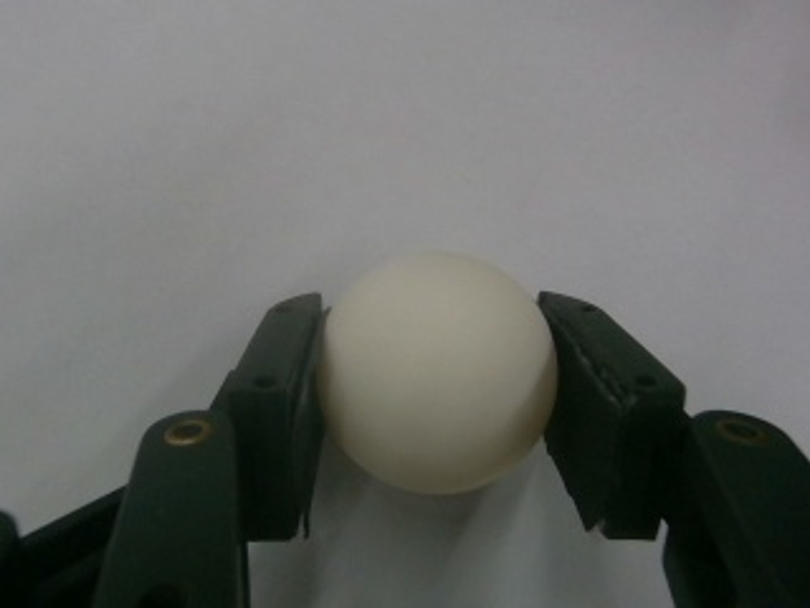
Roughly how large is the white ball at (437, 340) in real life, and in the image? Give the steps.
Actual size ≈ 3.6 cm
Edge pixels: (437, 254), (437, 492)
Apparent size = 492 − 254 = 238 px
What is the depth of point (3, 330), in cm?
11.2
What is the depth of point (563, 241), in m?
0.14
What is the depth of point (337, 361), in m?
0.08
